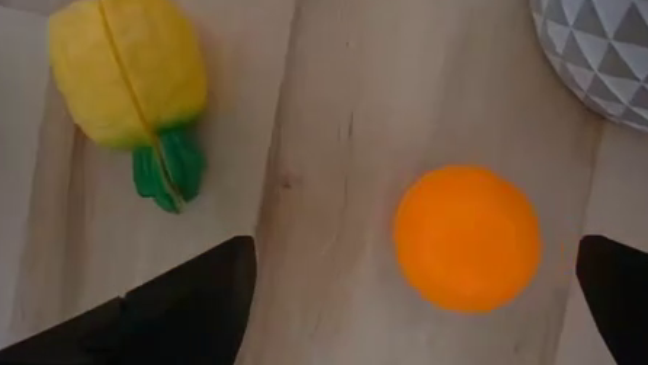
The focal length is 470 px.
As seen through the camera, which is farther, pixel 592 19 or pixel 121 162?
pixel 121 162

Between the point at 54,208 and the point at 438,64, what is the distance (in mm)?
171

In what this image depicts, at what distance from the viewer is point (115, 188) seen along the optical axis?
0.21 meters

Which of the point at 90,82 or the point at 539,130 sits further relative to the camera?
the point at 539,130

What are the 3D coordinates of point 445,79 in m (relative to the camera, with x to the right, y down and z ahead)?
(0.052, -0.044, 0.195)

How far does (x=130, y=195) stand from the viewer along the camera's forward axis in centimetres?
20.6

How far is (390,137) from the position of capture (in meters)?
0.20

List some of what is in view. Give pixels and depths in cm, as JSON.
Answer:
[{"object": "orange ball", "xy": [470, 237], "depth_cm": 15.5}]

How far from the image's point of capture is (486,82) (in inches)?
7.63

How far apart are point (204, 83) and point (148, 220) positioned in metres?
0.07

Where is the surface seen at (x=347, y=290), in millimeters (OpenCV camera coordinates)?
(11, 46, 203)

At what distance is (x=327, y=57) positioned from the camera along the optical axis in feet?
0.65

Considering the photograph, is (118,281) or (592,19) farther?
(118,281)

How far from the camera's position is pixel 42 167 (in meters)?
0.21

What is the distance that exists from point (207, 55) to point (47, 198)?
0.09m

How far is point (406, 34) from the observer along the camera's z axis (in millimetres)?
195

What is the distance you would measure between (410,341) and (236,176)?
103mm

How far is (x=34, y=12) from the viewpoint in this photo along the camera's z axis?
0.666 ft
